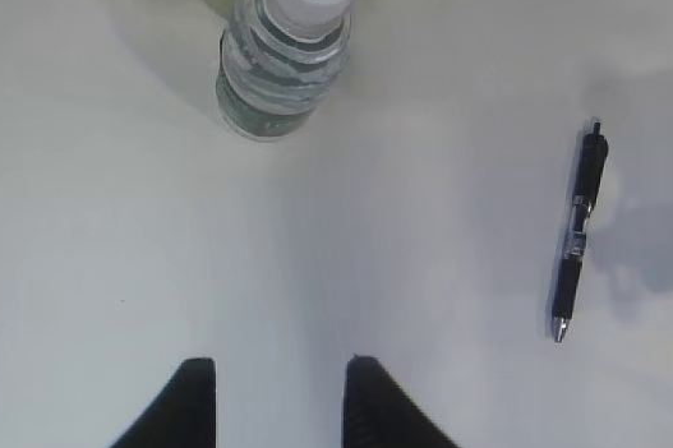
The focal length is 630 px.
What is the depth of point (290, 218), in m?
0.397
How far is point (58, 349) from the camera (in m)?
0.377
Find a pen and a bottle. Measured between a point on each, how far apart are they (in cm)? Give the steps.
Pen: pixel (595, 147), depth ≈ 41.7 cm
Bottle: pixel (284, 42), depth ≈ 25.8 cm
Offset across the image ≈ 21.0 cm
Depth offset = 41.7 − 25.8 = 15.9 cm
Straight-line distance = √(offset across the image² + depth offset²) = √(21.0² + 15.9²) = 26.3 cm
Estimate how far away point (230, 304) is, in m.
0.390
